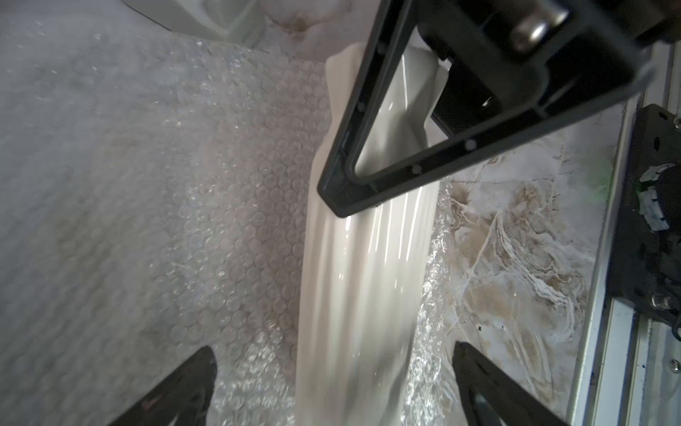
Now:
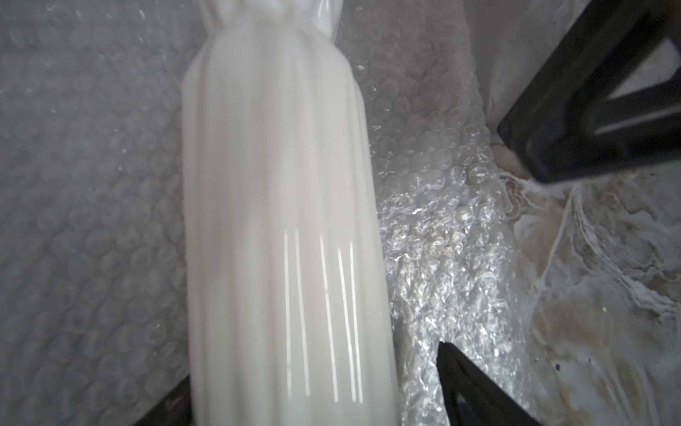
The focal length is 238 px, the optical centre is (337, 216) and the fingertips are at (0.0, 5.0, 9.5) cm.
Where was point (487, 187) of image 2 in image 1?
[441, 208]
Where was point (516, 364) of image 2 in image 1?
[450, 321]
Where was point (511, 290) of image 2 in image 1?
[450, 274]
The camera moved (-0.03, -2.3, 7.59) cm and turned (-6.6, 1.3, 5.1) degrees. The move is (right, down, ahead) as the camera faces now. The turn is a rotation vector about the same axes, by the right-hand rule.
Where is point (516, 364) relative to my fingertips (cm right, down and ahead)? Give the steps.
In image 1: (450, 321)
Lens distortion: small
Corrected for the turn = (450, 321) rotated by (6.6, -1.3, -5.1) degrees = (446, 279)
Disparity in y = 279 - 364 = -85 px
Pixels from centre = 279 - 216 = 63 px
Depth = (focal length * move down - pixels from centre * move ahead) / disparity = (238 * (-2.3) - 63 * 7.59) / (-85) = (-547.4 - 478.17) / (-85) = -1025.57 / (-85) = 12.1 cm
Right of the camera ≈ 9.2 cm
Down from the camera ≈ 7.1 cm
From the fingertips = (right, down, depth) - fingertips = (9.2, 7.1, 12.1) - (0.0, 5.0, 9.5) = (9.2, 2.1, 2.6) cm
Would closing now pinch that exact spot? no
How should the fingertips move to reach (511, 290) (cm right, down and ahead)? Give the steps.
In image 1: (450, 274)
Lens distortion: small
Corrected for the turn = (450, 274) rotated by (6.6, -1.3, -5.1) degrees = (445, 236)
Disparity in x = 445 - 511 = -66 px
Pixels from centre = 445 - 337 = 108 px
Depth = (focal length * move right - pixels from centre * move ahead) / disparity = (238 * (-0.03) - 108 * 7.59) / (-66) = (-7.14 - 819.72) / (-66) = -826.86 / (-66) = 12.5 cm
Right of the camera ≈ 9.1 cm
Down from the camera ≈ 3.6 cm
From the fingertips = (right, down, depth) - fingertips = (9.1, 3.6, 12.5) - (0.0, 5.0, 9.5) = (9.1, -1.4, 3.0) cm
Would closing now pinch that exact spot? no
